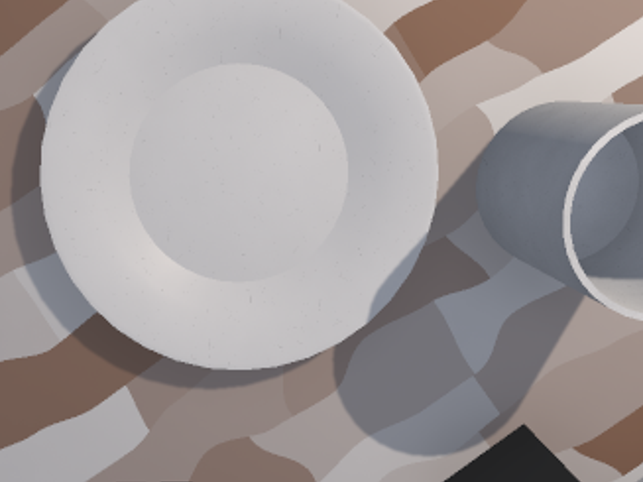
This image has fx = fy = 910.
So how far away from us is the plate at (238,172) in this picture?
45.8 centimetres.
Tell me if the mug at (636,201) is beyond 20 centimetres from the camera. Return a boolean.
True
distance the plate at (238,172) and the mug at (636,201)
20.6 centimetres.
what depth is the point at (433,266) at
48.4 centimetres.
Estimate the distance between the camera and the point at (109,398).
47.3 centimetres.
